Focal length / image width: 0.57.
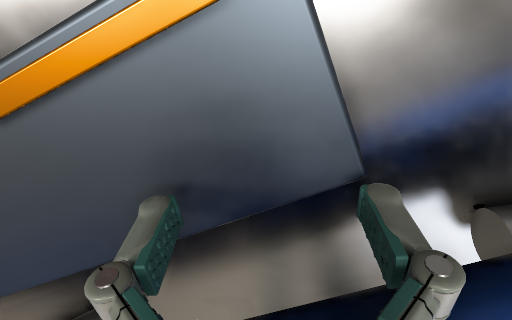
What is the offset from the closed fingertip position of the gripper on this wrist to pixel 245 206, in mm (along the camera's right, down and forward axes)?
(-9, 4, 14)

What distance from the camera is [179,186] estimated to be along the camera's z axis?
12.7 cm

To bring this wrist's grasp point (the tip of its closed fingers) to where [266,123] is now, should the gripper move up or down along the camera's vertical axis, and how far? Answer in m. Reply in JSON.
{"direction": "up", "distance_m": 0.031}

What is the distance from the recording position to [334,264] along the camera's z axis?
17.5 centimetres

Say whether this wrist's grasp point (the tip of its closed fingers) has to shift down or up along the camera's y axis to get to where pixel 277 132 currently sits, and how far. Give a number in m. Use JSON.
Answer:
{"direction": "up", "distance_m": 0.027}

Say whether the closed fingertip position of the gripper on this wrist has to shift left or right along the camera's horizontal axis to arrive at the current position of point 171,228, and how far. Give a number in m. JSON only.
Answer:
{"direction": "left", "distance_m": 0.036}

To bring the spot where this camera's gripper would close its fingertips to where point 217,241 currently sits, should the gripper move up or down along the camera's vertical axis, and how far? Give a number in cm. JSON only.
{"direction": "down", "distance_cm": 2.8}

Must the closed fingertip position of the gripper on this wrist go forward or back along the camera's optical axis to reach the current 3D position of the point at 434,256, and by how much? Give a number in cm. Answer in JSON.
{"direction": "back", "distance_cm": 3.8}

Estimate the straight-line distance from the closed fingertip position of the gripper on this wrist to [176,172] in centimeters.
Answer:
4.0

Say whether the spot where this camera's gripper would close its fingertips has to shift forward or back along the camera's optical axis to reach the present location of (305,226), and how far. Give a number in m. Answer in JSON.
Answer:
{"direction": "forward", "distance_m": 0.039}

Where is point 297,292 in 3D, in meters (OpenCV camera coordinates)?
(0.027, 0.085, 0.191)

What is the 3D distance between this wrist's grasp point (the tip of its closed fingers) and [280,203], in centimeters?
1.4

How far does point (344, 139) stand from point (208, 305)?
152mm

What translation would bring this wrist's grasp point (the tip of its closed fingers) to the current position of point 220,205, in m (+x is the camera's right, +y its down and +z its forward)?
(-0.020, 0.003, 0.014)

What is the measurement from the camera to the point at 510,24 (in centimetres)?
10.3

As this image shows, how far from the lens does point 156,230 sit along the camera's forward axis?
0.331 ft

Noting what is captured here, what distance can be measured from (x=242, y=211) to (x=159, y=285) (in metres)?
0.05

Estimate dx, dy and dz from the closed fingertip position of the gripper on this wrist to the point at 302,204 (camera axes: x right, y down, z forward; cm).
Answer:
(1.9, 0.5, 3.1)

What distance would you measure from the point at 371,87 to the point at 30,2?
126 mm

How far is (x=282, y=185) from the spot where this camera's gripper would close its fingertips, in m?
0.01
